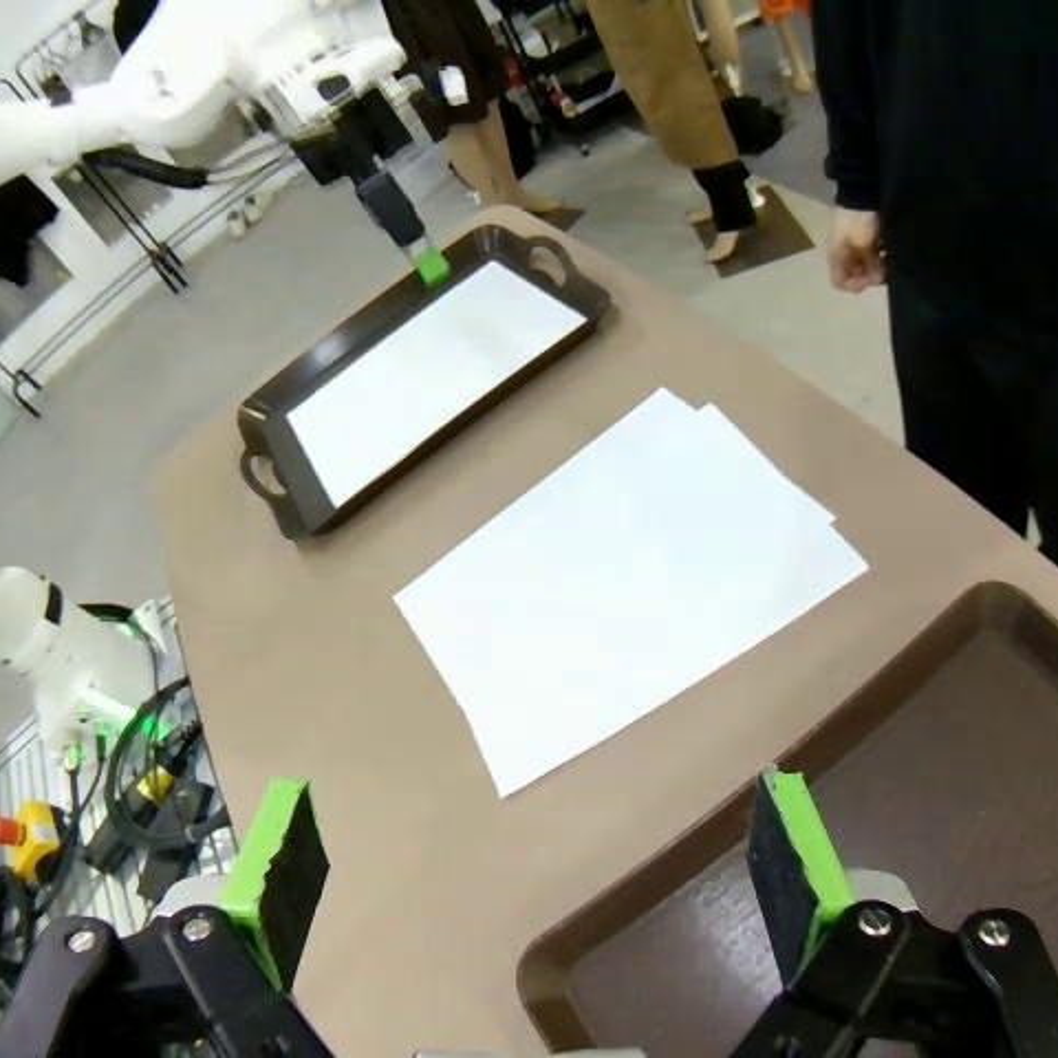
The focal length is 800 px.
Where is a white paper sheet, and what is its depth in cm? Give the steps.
Pixel: (666, 549)
Edge pixels: (451, 689), (777, 471)
Size in the image = sqrt((777 - 451)^2 + (689 - 471)^2) = 392 px
Actual size: about 29.8 cm
Distance = focal length * actual size / size in the image = 800 * 29.8 / 392 = 60.8 cm
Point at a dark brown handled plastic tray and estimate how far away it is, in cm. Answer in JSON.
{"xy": [970, 776], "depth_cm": 40.5}
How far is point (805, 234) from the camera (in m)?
2.036
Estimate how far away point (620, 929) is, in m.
0.441
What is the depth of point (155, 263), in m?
3.912
